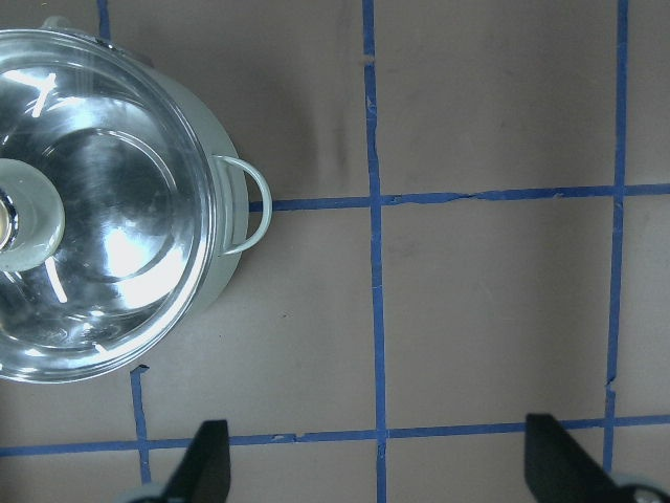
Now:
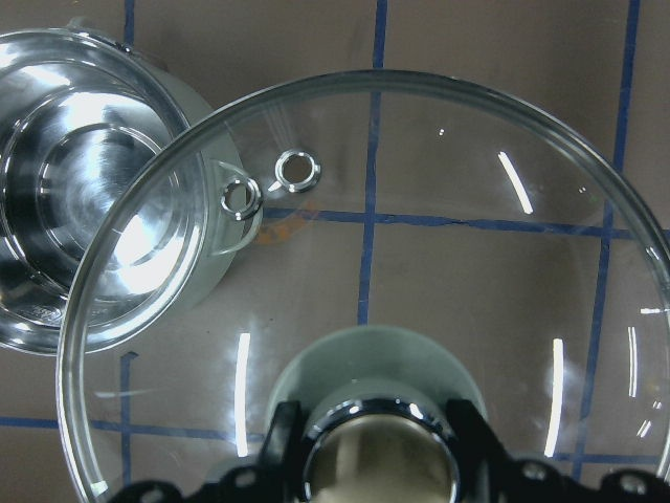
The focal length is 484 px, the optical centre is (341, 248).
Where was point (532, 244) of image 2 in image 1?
[542, 211]
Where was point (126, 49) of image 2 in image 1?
[108, 46]
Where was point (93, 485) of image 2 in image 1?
moved
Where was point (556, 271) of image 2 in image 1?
[569, 236]
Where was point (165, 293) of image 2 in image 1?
[179, 298]
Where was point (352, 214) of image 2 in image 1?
[357, 198]
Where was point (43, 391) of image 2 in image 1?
[55, 414]
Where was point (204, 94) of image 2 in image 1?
[193, 88]
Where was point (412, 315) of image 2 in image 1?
[429, 296]
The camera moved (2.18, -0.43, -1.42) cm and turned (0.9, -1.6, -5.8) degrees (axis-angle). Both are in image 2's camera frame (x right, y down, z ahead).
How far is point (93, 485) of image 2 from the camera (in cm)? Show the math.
Match in image 1: it moved, so can't triangulate
Estimated depth ≈ 18.7 cm
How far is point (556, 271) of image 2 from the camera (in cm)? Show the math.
Match in image 1: (569, 236)
Lens distortion: small
Without the rotation = (569, 236) rotated by (-0.9, 1.6, 5.8) degrees = (585, 268)
Parallax in x = 585 − 556 = 29 px
Pixels from centre = 585 − 341 = 244 px
Depth = (focal length × move right − pixels from centre × move ahead) / parallax = (484 × 2.18 − 244 × (-1.42)) / 29 = (1055.12 − (-346.48)) / 29 = 1401.6 / 29 = 48.3 cm
